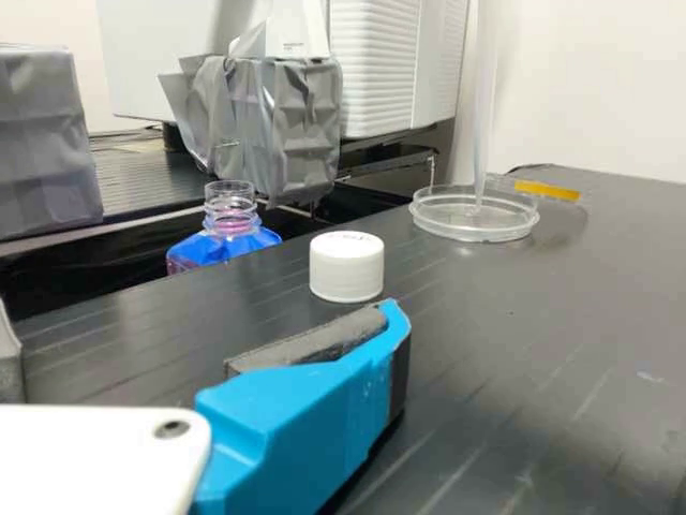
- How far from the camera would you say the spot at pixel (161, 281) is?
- 25.8cm.
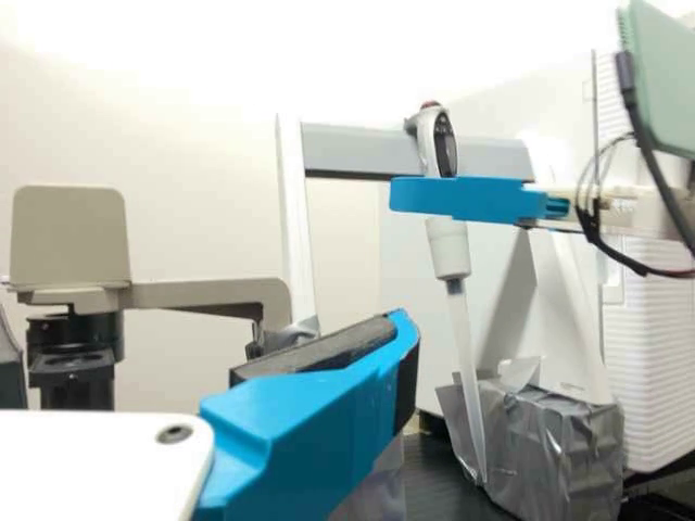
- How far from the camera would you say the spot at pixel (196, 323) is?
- 103.9cm.
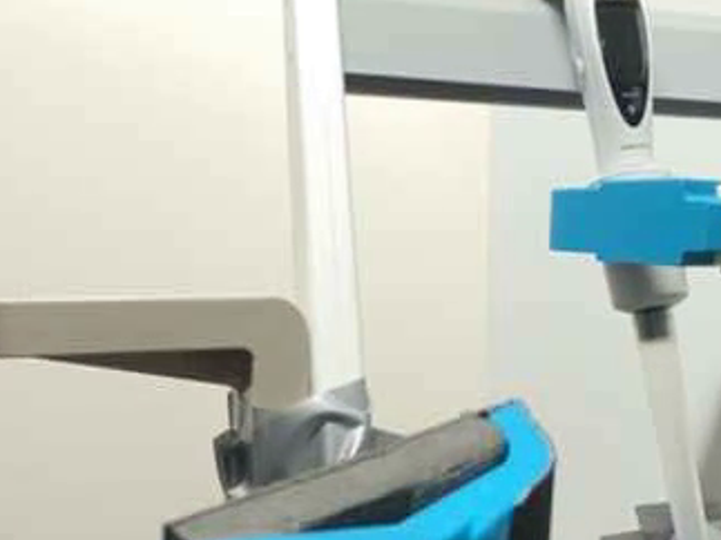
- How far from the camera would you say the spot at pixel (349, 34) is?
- 42.4cm.
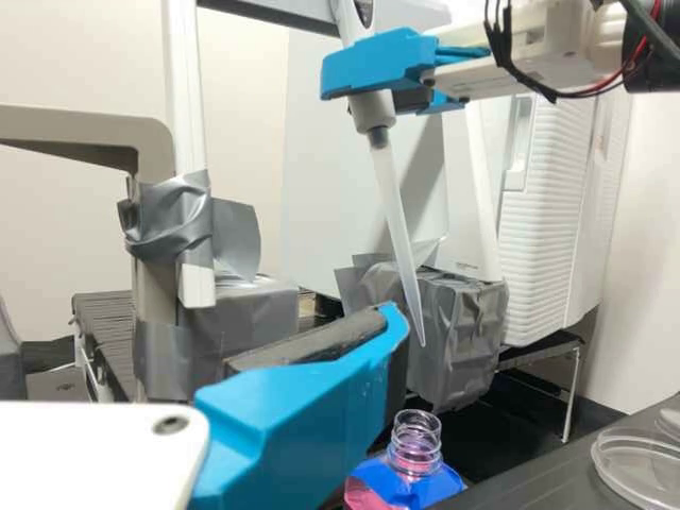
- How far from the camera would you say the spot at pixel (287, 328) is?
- 36.2cm.
